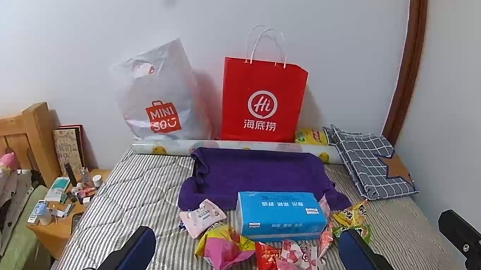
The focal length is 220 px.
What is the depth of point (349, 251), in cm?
9.5
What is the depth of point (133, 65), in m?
0.454
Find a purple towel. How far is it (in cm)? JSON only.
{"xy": [257, 171], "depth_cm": 58.1}
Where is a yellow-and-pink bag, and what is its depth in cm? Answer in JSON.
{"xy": [224, 244], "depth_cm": 29.7}
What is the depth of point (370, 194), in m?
0.509
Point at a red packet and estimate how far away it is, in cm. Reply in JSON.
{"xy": [267, 255], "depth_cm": 32.7}
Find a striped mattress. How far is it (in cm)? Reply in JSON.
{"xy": [136, 195], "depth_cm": 44.8}
